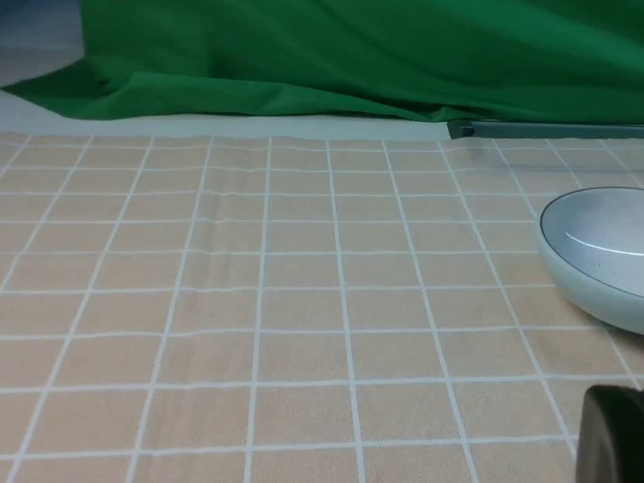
Does the spot at (x=446, y=240) appear closer to the camera than the spot at (x=564, y=16) in this picture?
[A] No
[B] Yes
B
Checking: how far is the spot at (x=65, y=211) from my camera right now?
[A] 0.877 m
[B] 0.471 m
B
What distance is the spot at (x=296, y=211) from the camera at?
[A] 0.979 m
[B] 0.478 m
B
Estimate the distance from the camera to the spot at (x=15, y=109).
[A] 0.351 m
[B] 1.072 m
[C] 0.613 m
[D] 1.874 m
C
How long would a straight line from the spot at (x=446, y=240) to the spot at (x=5, y=310) be?
[A] 0.140 m
[B] 0.900 m
[C] 0.484 m
[D] 0.260 m
D
In this photo, does the spot at (x=2, y=351) lie less than 0.59 m from the point the shot was taken from?
[A] Yes
[B] No
A
